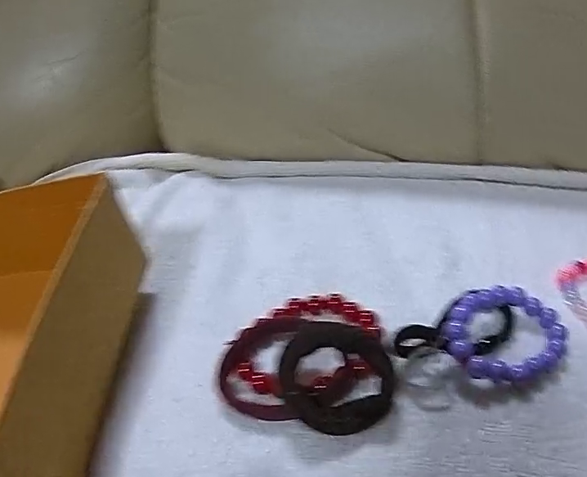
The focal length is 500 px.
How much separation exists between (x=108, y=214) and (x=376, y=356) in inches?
5.31

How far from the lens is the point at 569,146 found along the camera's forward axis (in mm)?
307

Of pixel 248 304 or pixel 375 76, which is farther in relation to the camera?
pixel 375 76

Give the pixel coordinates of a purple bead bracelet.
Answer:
(509, 337)

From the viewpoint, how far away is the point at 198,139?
380mm

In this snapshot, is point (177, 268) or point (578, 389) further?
point (177, 268)

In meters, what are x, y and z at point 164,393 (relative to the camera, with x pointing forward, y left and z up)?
(0.208, 0.058, -0.066)

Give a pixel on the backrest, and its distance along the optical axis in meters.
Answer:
[419,47], 0.313 meters

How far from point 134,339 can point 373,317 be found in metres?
0.12

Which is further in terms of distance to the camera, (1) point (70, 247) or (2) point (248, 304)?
(2) point (248, 304)

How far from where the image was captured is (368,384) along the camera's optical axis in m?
0.20

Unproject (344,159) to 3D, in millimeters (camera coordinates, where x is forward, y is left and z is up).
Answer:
(344, -34, 55)

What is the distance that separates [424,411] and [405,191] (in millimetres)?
165

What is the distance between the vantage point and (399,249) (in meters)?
0.27

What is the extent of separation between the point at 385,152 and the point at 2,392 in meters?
0.27

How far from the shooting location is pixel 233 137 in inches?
14.42

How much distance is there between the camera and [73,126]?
39.3 centimetres

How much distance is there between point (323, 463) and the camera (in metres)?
0.17

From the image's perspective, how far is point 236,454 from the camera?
18.1 cm
